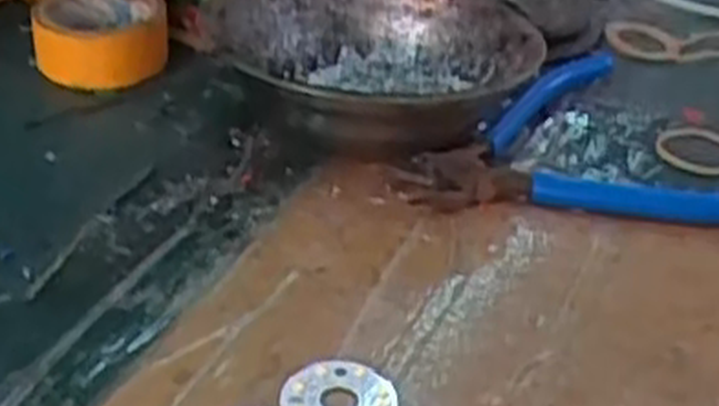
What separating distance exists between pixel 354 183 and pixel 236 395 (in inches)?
4.56

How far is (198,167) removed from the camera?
405mm

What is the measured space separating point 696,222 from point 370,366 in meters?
0.143

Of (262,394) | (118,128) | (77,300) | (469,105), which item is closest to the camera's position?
(262,394)

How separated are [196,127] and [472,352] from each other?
16.4cm

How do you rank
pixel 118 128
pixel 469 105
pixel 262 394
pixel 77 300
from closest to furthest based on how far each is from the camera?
pixel 262 394
pixel 77 300
pixel 469 105
pixel 118 128

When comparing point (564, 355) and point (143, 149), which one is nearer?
point (564, 355)

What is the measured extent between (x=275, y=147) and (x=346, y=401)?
0.477 feet

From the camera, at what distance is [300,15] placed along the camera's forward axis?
46.6 cm

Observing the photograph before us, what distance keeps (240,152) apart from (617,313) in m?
0.156

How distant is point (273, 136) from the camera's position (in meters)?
0.424

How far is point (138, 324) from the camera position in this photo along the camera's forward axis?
331 mm

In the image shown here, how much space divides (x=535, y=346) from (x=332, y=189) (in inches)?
4.09

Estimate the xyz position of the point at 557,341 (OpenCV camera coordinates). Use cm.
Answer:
(5.9, 4.1, 32.6)

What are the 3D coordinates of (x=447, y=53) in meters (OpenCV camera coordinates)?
(0.037, -0.063, 0.465)

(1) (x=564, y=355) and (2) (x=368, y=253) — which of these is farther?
(2) (x=368, y=253)

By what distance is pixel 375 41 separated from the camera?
0.471 meters

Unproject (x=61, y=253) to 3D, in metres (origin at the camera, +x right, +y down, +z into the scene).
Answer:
(-0.095, 0.016, 0.358)

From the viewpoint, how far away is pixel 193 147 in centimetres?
41.8

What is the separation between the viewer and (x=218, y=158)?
0.411 m

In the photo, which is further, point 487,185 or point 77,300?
point 487,185

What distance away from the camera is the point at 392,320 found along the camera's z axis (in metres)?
0.330

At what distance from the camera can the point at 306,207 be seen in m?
0.381
